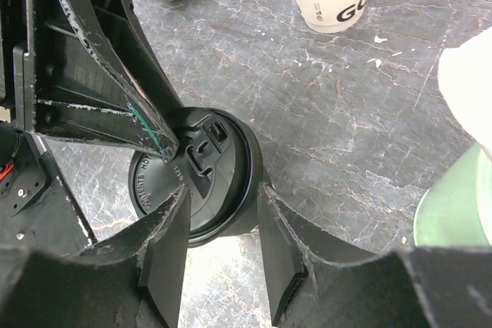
### hand lined up w/ the round black plastic lid to within 4 cm?
Yes.

### Are my finger tips less than 9 cm off from the cup near [330, 3]?
No.

